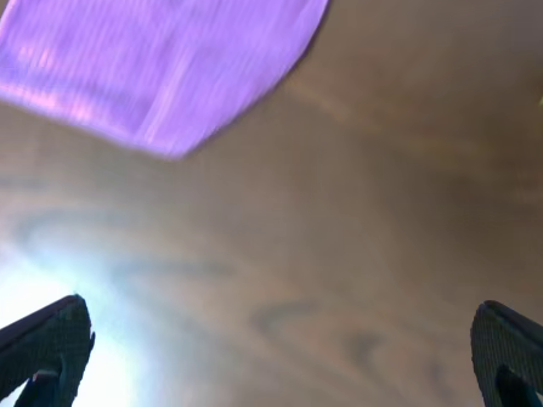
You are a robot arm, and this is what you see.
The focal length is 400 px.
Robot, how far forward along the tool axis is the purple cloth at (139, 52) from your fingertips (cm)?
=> In the gripper's forward direction, the gap from the tips to the purple cloth at (139, 52) measures 33.8 cm.
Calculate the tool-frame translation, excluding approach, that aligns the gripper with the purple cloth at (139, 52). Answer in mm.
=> Aligning the claw with the purple cloth at (139, 52) in the gripper frame takes 140 mm to the left and 30 mm up.
